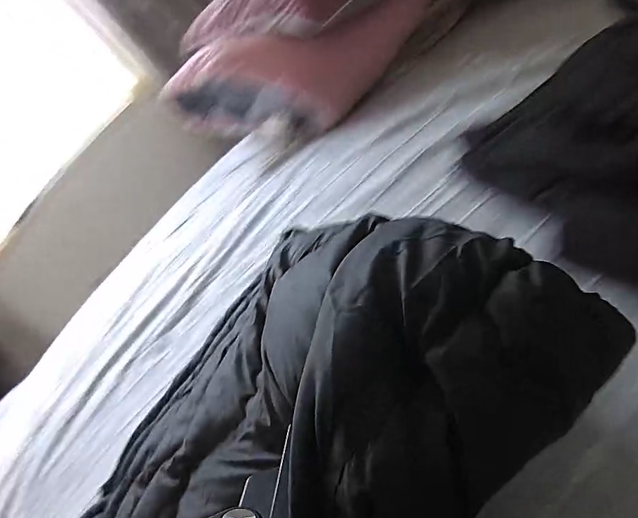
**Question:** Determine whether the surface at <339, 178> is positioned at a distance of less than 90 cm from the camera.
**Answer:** yes

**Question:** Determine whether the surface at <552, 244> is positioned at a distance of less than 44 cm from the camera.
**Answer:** yes

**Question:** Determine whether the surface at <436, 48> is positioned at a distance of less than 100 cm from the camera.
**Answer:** yes

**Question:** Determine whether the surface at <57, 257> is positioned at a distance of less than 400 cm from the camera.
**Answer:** yes

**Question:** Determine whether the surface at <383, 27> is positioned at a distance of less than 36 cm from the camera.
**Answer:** no

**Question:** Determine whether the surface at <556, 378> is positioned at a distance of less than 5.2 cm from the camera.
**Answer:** no

